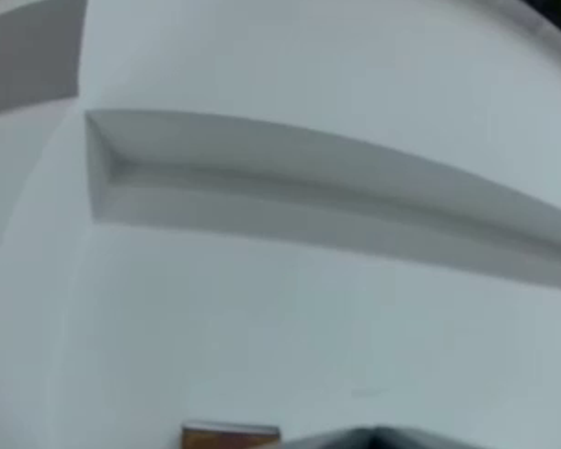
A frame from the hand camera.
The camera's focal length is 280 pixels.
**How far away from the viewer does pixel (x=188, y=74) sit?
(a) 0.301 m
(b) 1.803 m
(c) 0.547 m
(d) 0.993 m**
(c)

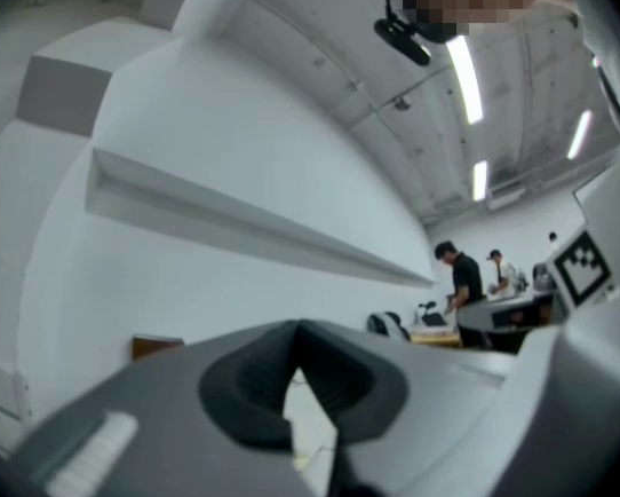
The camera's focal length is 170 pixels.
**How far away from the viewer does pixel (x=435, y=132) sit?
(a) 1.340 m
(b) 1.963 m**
(b)

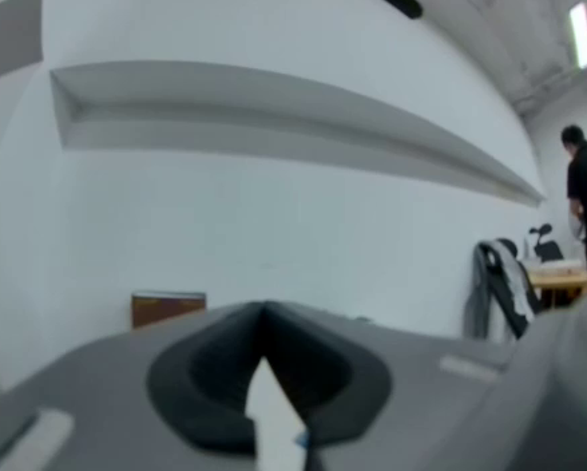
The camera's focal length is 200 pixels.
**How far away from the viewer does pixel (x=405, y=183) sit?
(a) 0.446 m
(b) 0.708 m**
(b)

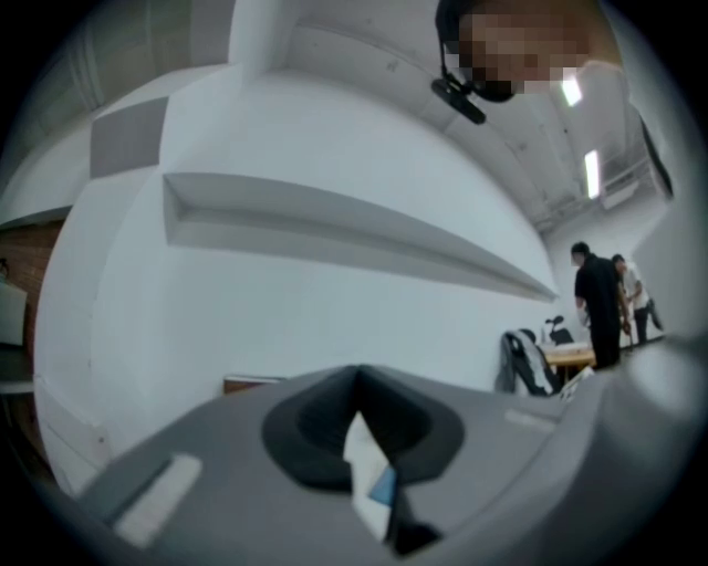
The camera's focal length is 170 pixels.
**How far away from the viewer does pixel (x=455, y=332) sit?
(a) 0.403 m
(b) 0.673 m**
(b)

